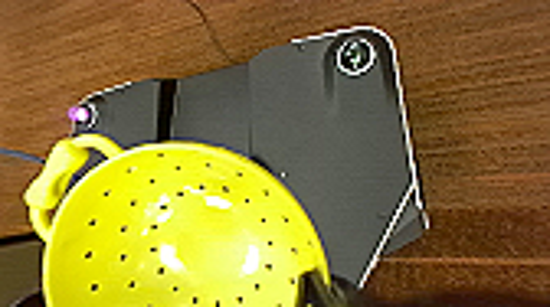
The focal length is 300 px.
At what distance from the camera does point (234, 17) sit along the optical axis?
785mm

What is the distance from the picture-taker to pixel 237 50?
0.73 m

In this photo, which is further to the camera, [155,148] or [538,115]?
[538,115]

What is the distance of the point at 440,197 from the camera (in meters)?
0.55

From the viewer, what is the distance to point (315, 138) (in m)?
0.44

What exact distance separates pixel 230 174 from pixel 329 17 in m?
0.62

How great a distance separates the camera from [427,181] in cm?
52.2

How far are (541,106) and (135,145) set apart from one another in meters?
0.72

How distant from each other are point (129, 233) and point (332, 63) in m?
0.39

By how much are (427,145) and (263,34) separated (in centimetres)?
46.1

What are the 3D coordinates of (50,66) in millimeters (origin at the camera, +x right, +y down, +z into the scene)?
(-746, -290, 985)

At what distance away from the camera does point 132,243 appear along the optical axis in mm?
135

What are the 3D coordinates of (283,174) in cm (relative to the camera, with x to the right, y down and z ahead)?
(1.3, 3.2, 44.4)

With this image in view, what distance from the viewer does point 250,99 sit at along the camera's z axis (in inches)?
19.29

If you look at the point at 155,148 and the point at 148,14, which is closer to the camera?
the point at 155,148

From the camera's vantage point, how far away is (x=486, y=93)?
0.54 m

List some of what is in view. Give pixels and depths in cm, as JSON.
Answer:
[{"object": "perforated yellow-green bowl", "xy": [181, 236], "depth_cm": 14.3}]

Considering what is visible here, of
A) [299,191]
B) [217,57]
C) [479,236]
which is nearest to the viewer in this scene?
[299,191]
